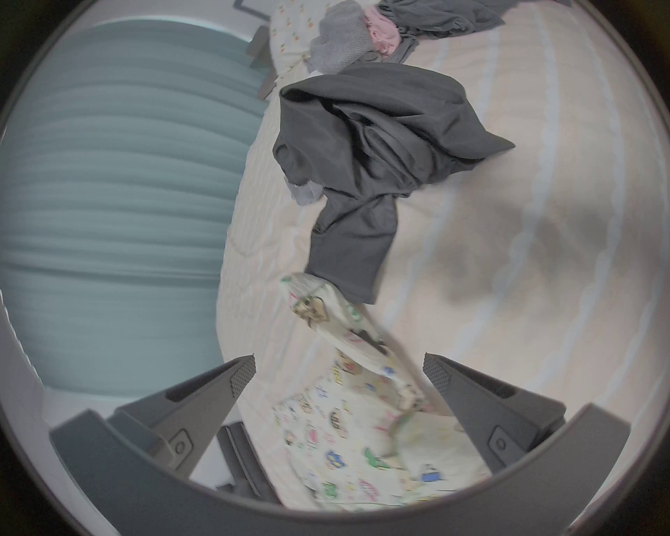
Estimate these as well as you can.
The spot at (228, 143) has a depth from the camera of 895 mm.
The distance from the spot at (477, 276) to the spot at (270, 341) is 442 mm.
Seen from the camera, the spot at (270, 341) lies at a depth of 421 mm.
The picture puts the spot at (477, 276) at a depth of 131 mm.
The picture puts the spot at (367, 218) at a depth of 209 mm.
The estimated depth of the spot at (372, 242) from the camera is 198 mm.
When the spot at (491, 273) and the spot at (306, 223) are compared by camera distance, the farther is the spot at (306, 223).
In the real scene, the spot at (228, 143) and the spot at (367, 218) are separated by 1223 mm, point to point.
